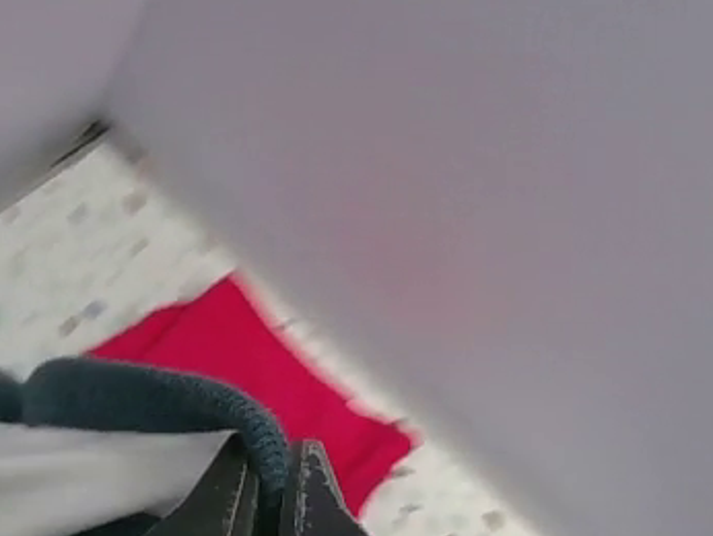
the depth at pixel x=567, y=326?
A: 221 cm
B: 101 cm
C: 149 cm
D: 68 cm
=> D
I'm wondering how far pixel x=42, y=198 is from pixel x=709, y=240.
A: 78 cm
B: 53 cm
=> B
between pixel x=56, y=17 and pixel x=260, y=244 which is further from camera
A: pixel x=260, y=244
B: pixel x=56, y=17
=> A
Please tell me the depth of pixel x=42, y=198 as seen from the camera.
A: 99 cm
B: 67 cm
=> B
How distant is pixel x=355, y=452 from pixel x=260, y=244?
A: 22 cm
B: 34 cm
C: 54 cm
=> A
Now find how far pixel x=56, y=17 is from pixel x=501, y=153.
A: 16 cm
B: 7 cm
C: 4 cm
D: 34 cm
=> D
